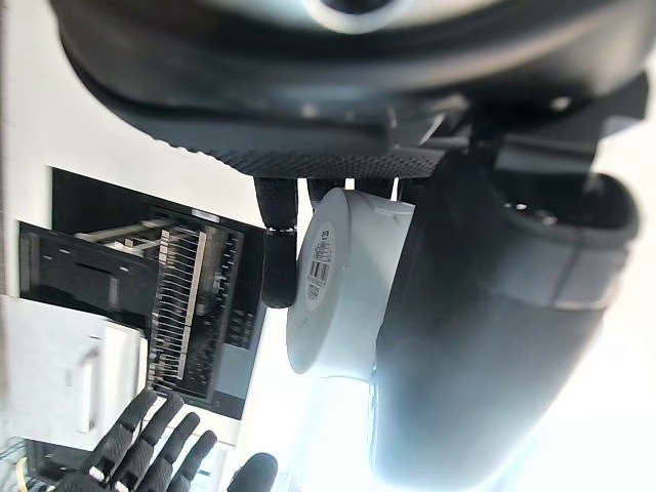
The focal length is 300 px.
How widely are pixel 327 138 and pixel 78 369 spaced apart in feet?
2.116

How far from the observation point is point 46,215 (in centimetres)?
75.0

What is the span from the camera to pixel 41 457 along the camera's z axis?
22.22 inches

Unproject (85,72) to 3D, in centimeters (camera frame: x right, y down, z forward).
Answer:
(-3.9, -2.8, 4.5)

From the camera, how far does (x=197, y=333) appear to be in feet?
2.731

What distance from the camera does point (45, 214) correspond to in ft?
2.456

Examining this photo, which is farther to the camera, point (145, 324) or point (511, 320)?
point (145, 324)

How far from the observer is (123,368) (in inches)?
19.38

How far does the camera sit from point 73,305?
0.471 metres

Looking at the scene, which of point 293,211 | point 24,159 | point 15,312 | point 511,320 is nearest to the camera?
point 511,320

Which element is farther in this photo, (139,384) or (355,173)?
(139,384)

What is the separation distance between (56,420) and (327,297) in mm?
705

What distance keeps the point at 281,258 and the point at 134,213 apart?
2.596ft

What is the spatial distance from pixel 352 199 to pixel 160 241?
2.568 feet

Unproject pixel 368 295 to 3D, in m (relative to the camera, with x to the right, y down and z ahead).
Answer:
(0.007, 0.010, 0.090)

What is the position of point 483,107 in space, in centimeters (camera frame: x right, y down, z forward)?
(2.0, -2.3, 4.5)

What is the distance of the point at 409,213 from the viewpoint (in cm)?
10.2

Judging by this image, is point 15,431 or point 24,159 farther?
point 24,159

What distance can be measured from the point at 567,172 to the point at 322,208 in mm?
84

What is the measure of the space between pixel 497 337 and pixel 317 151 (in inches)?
1.73

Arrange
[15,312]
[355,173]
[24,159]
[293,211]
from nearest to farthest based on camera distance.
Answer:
[355,173]
[293,211]
[15,312]
[24,159]

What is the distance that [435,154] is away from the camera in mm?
67

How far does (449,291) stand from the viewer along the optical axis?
4.9 centimetres
